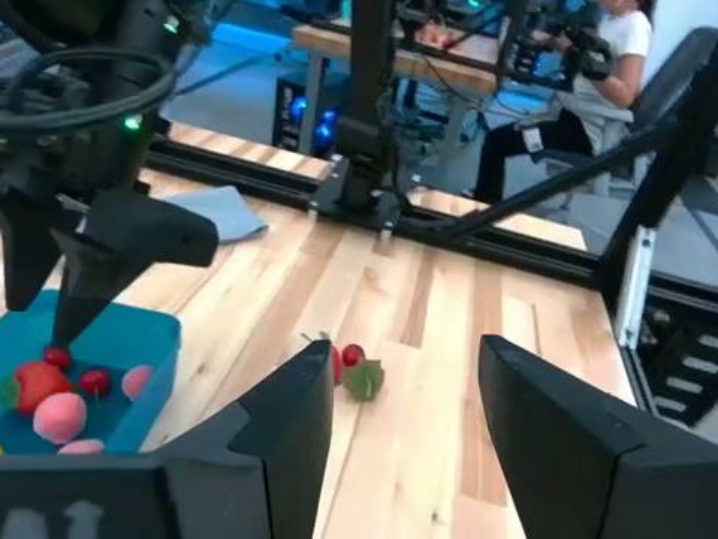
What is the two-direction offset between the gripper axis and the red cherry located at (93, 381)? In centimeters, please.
Move the gripper 22.2 centimeters to the left and 15.5 centimeters down.

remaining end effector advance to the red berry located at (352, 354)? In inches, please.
12.2 inches from the fingertips.

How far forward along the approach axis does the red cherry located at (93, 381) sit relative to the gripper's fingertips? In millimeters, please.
I'd say 233 millimeters.

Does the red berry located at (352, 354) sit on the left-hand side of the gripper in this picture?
Yes.

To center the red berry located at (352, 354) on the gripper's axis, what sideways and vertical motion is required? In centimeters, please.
To center the red berry located at (352, 354) on the tool axis, the gripper moves 1.8 centimeters to the left and 17.3 centimeters down.

